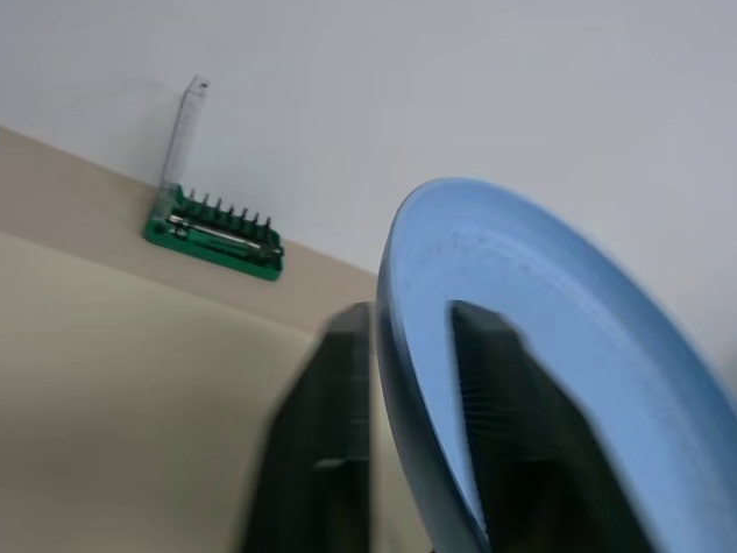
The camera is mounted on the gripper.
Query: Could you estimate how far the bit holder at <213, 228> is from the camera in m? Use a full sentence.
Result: As far as I can tell, the bit holder at <213, 228> is 0.524 meters from the camera.
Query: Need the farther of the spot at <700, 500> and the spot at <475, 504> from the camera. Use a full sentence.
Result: Checking the spot at <700, 500> against the spot at <475, 504>, the farther from the camera turns out to be the spot at <700, 500>.
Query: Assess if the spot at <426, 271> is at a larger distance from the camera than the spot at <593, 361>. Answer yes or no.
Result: no
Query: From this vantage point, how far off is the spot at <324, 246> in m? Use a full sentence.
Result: The image puts the spot at <324, 246> at a depth of 0.663 meters.
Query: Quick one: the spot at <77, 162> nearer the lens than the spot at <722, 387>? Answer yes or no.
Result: no
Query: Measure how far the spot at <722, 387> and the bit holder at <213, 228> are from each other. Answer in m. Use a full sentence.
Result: A straight line from the spot at <722, 387> to the bit holder at <213, 228> would be 0.476 meters long.
